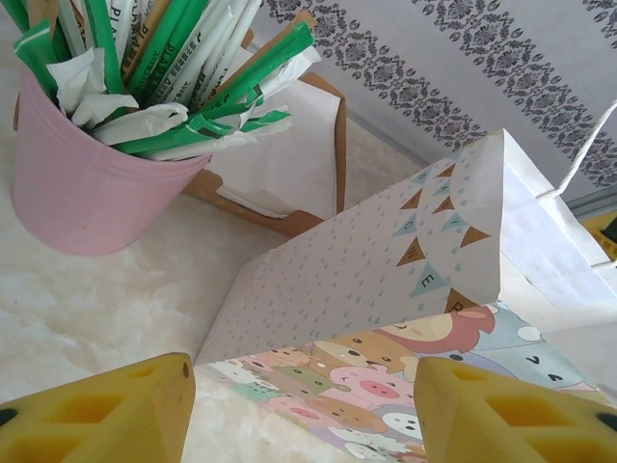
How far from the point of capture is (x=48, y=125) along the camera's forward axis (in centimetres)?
18.2

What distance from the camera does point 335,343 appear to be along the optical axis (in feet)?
0.65

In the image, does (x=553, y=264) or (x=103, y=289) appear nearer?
(x=553, y=264)

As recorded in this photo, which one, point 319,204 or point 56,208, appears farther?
point 319,204

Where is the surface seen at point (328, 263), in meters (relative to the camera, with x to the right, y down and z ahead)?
(0.017, 0.019, 0.249)

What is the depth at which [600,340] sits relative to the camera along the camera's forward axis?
0.947 feet

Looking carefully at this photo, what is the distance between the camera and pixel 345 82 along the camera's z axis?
0.60 meters

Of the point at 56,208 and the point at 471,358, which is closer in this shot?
the point at 471,358

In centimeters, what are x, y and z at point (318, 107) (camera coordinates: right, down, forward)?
(2.1, -16.5, 49.1)

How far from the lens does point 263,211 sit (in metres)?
0.39

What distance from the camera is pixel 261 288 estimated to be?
12.14 inches

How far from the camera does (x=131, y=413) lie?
0.06 metres

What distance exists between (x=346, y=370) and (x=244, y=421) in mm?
161

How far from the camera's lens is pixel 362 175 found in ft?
1.89

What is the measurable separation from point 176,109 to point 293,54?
0.288ft

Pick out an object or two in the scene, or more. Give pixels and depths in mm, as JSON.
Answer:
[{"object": "bag", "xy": [386, 280], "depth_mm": 187}]

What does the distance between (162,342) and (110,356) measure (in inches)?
1.60

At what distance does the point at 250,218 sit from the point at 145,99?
7.40 inches
